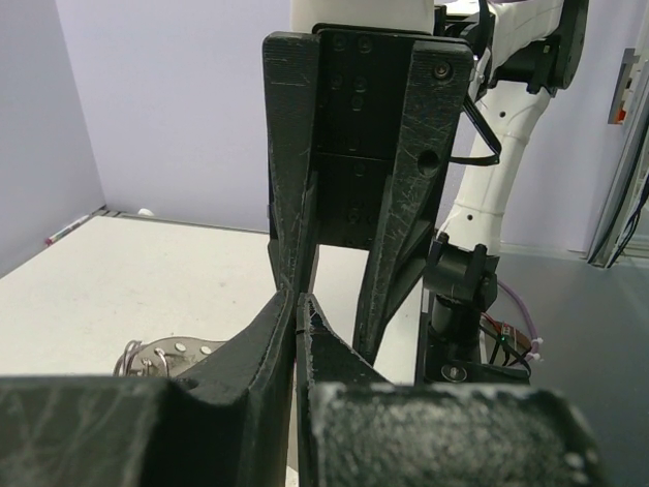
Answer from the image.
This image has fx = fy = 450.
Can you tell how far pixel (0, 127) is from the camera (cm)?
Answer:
76.2cm
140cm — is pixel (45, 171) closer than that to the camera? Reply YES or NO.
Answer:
YES
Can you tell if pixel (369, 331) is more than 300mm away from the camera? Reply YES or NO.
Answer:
NO
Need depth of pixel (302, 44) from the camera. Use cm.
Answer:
16.7cm
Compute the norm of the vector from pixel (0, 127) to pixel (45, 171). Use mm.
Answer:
123mm
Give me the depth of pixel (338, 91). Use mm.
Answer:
180mm
